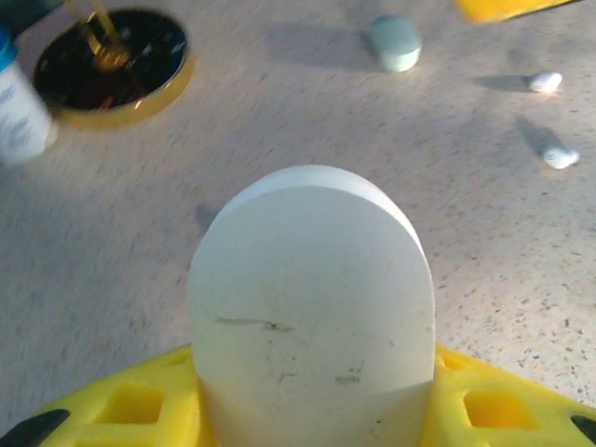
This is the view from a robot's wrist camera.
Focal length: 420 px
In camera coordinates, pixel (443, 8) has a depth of four hundred forty-one millimetres.
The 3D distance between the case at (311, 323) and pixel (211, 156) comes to three hundred twenty-six millimetres.
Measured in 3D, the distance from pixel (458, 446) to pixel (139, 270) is three hundred seven millimetres.
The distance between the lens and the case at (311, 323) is sixty-six millimetres.
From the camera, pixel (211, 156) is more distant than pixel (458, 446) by three hundred eighteen millimetres.
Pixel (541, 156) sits three hundred forty-four millimetres from the camera.
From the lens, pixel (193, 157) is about three hundred seventy-four millimetres away.
